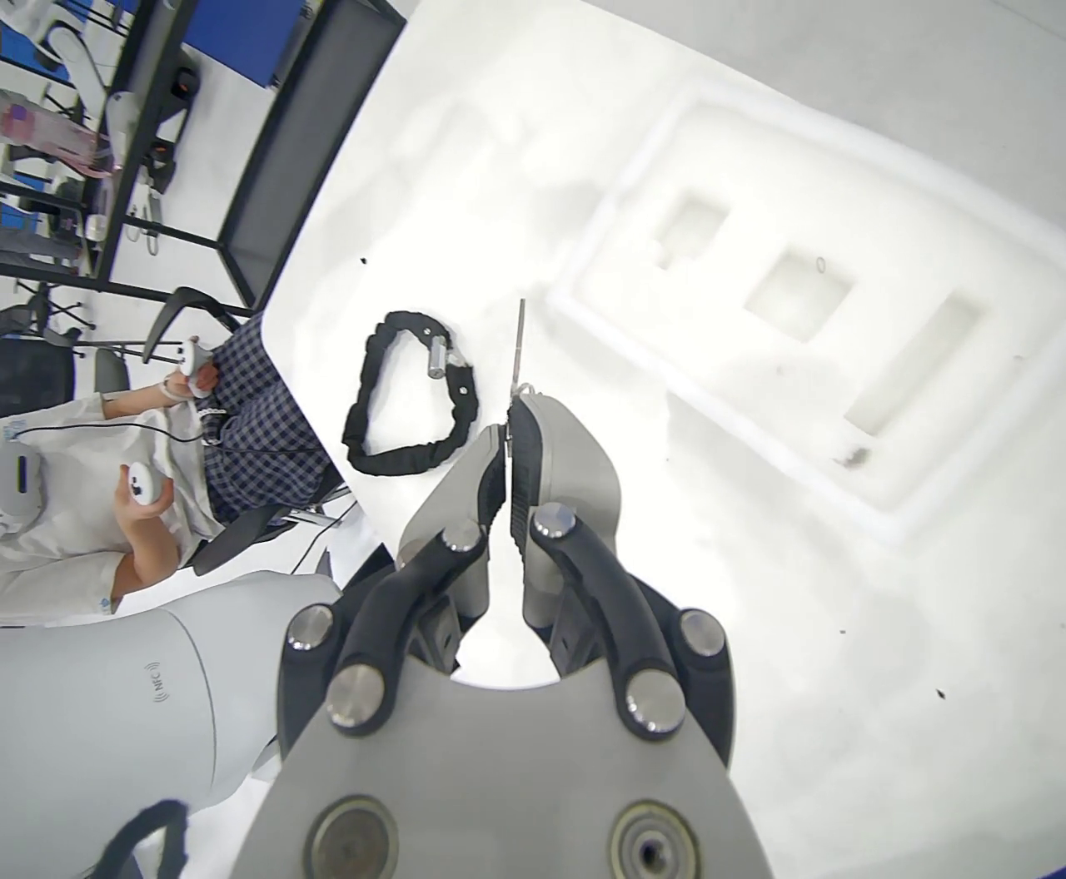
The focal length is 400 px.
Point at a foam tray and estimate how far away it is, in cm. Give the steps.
Position in the image: (801, 310)
Opposite edges: (731, 433), (921, 156)
Size in pixels = sqrt((921 - 731)**2 + (433 - 156)**2) = 336 px
Actual size ~ 21.4 cm
Distance = focal length * actual size / size in pixels = 400 * 21.4 / 336 = 25.5 cm
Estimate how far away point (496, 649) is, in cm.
43.5
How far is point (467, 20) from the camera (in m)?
0.44
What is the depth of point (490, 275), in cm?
42.8
